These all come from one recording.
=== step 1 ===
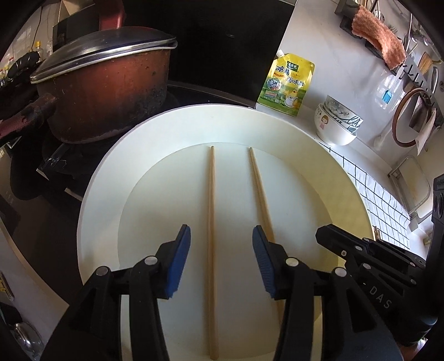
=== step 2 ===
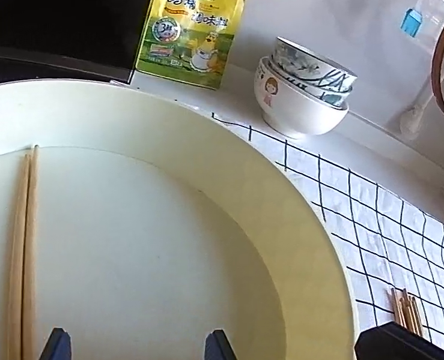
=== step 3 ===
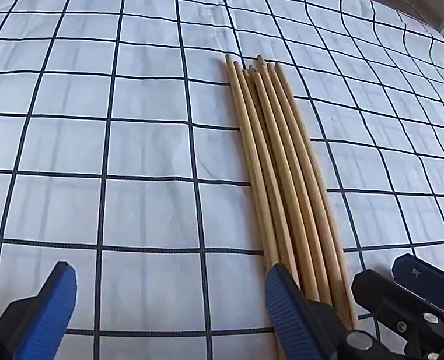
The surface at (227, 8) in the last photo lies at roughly 302 mm from the camera.
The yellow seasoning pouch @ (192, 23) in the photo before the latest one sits 485 mm from the camera.
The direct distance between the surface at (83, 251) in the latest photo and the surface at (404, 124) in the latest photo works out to 271 mm.
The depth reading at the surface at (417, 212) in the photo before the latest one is 474 mm.
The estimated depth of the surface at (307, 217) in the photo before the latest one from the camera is 238 mm.
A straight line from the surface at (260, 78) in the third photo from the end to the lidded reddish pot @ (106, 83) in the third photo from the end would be 347 mm long.
